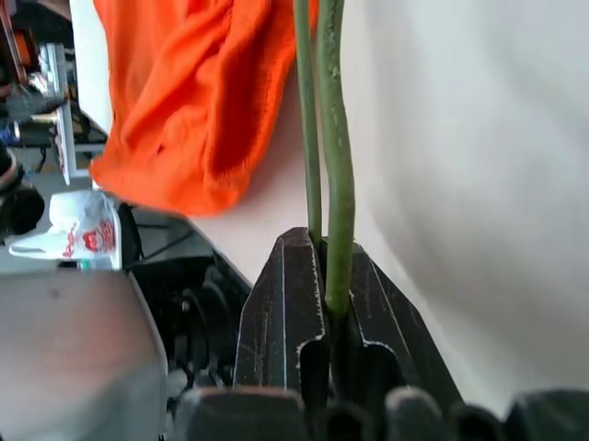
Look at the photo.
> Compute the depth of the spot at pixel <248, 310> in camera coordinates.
About 6.5 cm
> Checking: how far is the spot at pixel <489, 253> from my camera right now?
About 9.5 cm
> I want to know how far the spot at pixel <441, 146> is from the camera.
About 10.1 cm
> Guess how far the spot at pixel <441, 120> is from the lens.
About 10.1 cm
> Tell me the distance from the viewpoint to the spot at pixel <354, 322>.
About 6.1 cm
